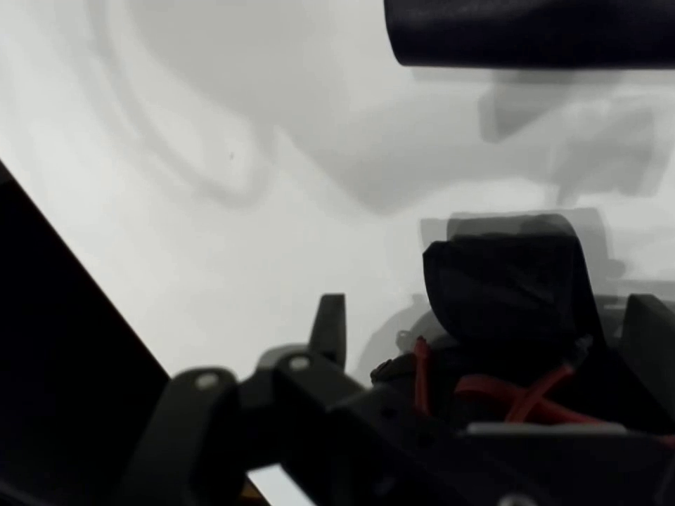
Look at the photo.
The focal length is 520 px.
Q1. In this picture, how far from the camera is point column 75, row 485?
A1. 26.5 inches

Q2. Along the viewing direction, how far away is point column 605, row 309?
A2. 10.2 inches

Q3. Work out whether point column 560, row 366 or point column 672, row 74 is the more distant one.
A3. point column 560, row 366

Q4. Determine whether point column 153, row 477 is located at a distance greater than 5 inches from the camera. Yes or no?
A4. no

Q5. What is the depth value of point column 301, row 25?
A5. 8.7 inches

